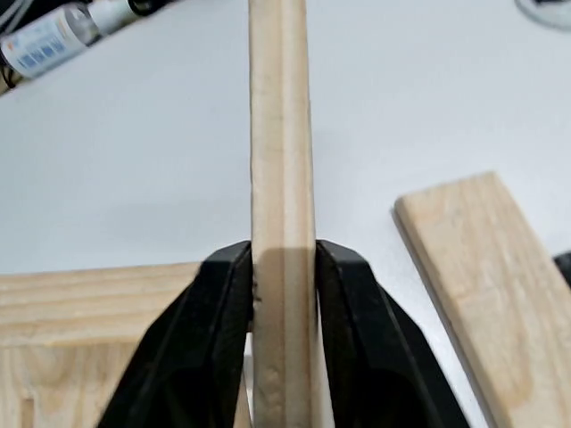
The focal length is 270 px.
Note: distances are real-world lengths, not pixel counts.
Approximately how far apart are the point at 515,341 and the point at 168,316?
0.378ft

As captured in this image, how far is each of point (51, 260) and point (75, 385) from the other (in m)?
0.106

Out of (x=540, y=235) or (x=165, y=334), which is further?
(x=540, y=235)

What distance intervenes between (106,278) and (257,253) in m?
0.069

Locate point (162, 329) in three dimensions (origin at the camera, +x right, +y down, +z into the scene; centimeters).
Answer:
(-2.8, 2.3, 6.2)

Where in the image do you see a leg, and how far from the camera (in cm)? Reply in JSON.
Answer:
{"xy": [282, 134], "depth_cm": 9.8}

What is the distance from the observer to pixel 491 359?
96mm

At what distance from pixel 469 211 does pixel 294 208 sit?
3.01 inches

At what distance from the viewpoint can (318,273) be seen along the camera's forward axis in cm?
9.4

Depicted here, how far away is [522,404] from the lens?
0.090 metres

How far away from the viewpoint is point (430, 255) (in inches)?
4.42

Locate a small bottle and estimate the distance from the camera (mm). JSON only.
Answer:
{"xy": [45, 40], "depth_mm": 249}

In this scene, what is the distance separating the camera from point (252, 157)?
0.320 ft

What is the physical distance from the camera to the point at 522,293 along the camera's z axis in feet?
0.328

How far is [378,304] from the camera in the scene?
0.208ft

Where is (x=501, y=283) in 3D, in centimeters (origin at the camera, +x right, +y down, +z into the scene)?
(8.2, 2.0, 10.3)

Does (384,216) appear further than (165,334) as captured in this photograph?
Yes

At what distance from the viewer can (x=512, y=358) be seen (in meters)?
0.094
